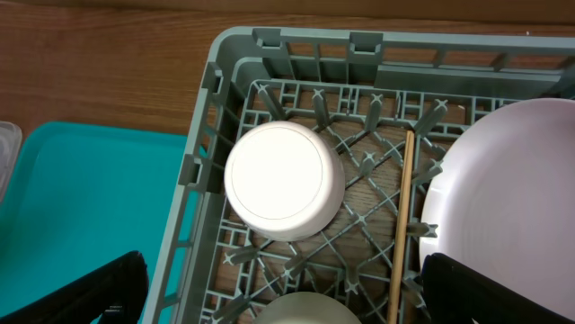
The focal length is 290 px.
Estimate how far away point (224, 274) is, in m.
0.336
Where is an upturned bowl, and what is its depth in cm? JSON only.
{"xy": [284, 180], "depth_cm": 25.3}
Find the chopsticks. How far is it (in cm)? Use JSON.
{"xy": [401, 224], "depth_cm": 28.4}
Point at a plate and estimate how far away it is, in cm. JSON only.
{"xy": [503, 188], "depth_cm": 21.7}
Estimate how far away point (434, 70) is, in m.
0.284
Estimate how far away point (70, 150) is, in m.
0.425
